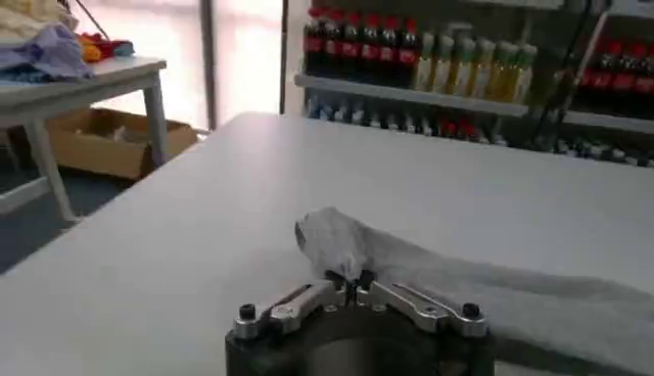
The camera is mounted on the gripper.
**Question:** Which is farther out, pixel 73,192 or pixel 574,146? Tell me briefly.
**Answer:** Of the pair pixel 73,192 and pixel 574,146, the one farther out is pixel 73,192.

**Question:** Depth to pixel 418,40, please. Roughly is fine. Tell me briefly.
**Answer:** Measured from the camera, pixel 418,40 is 124cm away.

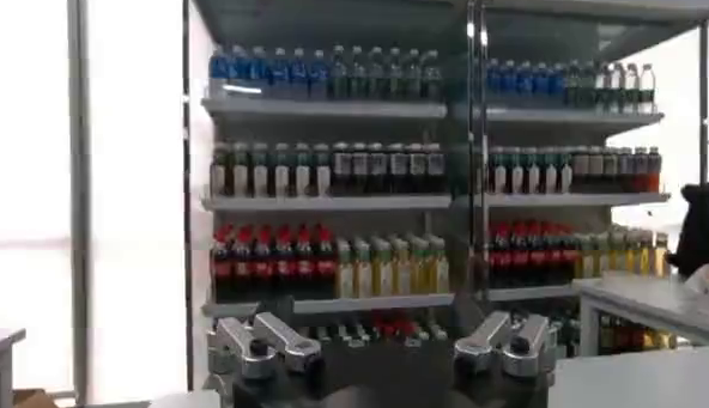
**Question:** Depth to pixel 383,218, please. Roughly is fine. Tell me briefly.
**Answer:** Measured from the camera, pixel 383,218 is 179cm away.

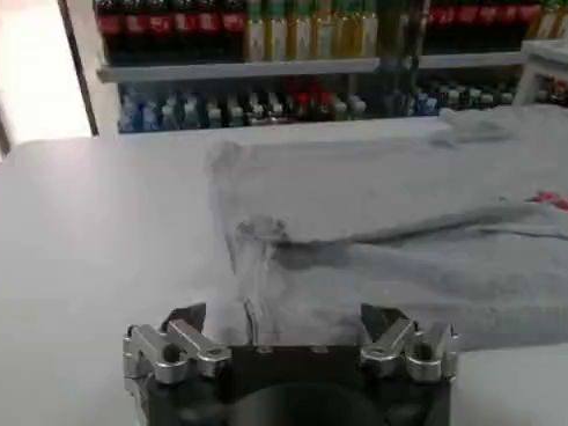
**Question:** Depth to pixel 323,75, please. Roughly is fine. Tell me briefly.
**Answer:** Measured from the camera, pixel 323,75 is 145cm away.

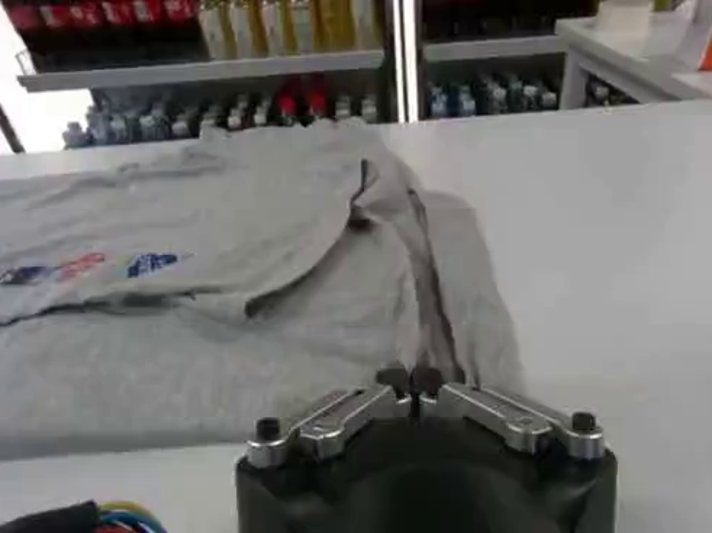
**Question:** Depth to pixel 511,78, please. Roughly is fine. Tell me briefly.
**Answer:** Measured from the camera, pixel 511,78 is 131cm away.

